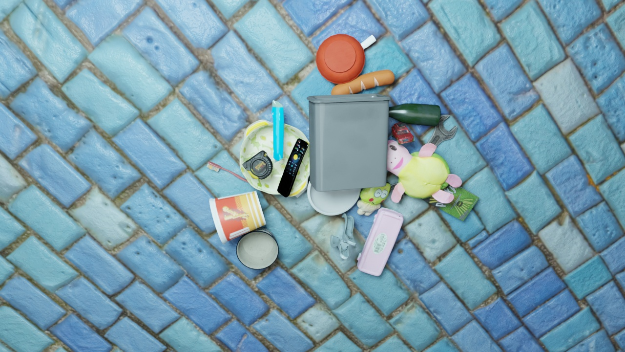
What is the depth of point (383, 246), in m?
1.25
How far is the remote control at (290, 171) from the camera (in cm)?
113.0
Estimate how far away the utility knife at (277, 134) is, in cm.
110.8
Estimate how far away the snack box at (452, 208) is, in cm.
125.3
